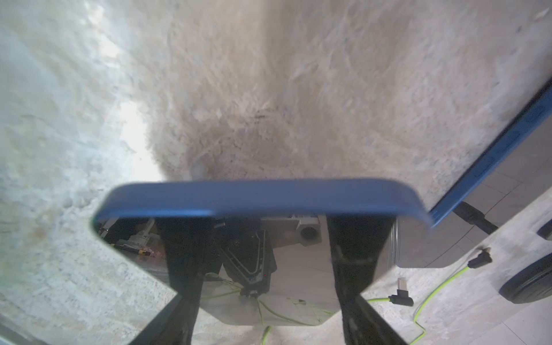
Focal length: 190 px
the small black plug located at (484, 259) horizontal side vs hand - Right.
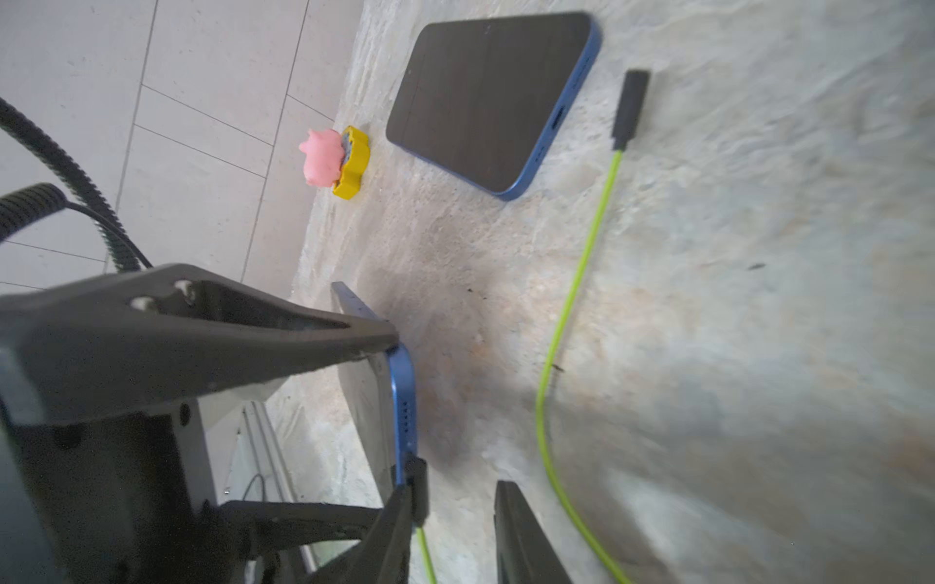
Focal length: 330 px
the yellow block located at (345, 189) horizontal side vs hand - Left.
